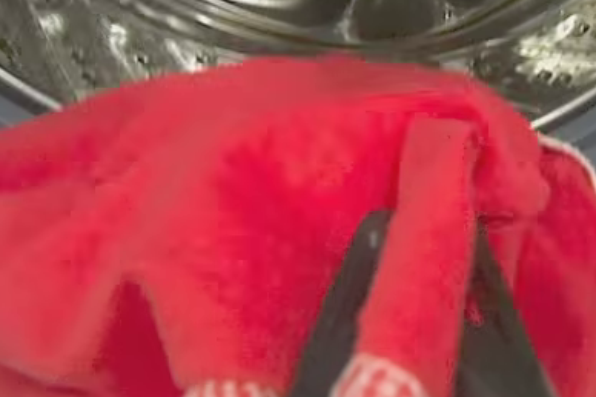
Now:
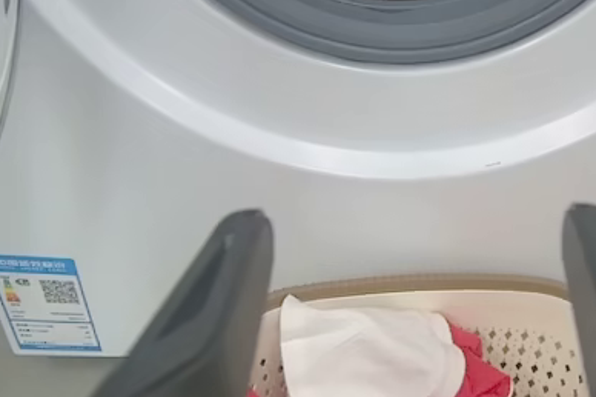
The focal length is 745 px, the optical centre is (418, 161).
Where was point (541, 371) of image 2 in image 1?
out of view
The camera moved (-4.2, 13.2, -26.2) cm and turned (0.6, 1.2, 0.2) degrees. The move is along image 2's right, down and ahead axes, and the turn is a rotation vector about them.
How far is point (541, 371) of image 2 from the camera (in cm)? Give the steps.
Match in image 1: out of view, so can't triangulate
Depth: about 60.2 cm
